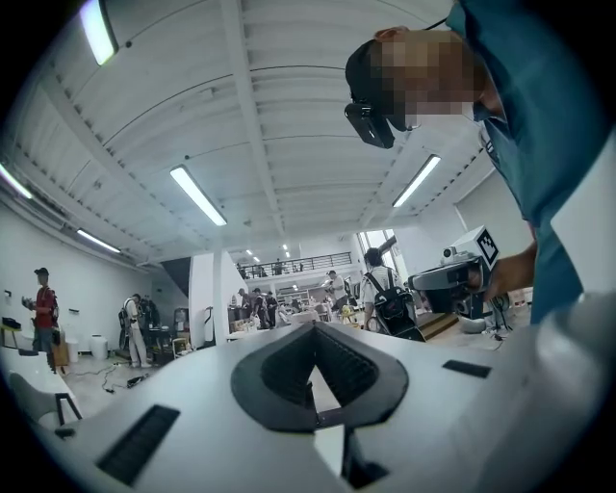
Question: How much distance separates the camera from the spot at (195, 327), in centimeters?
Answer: 249.8 centimeters

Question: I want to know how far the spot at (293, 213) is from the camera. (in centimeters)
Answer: 263.5 centimeters

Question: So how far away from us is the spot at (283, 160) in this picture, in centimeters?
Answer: 156.1 centimeters

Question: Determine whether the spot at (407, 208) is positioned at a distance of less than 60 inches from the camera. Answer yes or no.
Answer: no

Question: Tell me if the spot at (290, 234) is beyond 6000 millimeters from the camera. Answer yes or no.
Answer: no

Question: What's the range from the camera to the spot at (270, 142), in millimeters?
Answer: 1321 millimeters

